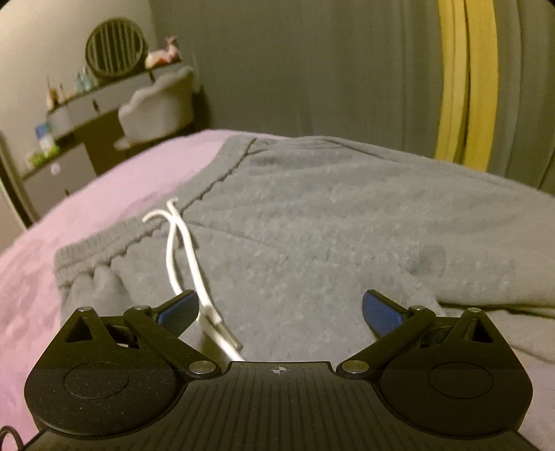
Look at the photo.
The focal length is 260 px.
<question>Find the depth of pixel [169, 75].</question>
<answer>111.0 centimetres.</answer>
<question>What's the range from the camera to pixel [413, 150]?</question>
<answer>95.3 centimetres.</answer>
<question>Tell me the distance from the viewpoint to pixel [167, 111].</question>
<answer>121.6 centimetres.</answer>
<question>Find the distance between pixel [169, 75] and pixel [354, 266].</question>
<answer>140.6 centimetres.</answer>
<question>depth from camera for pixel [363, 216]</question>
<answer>23.6 centimetres.</answer>
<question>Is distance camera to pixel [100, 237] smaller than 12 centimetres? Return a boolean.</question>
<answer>False</answer>
